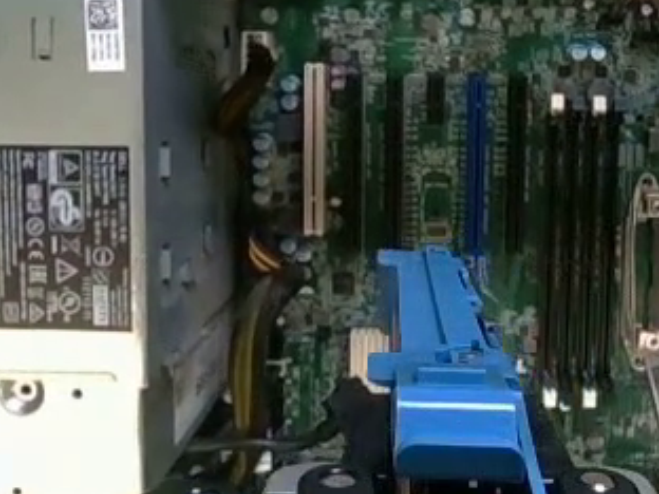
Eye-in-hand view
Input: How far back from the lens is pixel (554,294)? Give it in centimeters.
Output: 42.8 cm.
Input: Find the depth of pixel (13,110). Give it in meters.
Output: 0.287 m.
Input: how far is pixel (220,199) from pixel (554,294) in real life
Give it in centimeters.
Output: 17.7 cm.
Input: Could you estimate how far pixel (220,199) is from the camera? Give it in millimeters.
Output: 403 mm.
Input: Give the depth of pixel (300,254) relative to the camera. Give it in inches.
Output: 17.0 in.
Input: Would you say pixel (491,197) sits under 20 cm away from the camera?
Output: Nope.
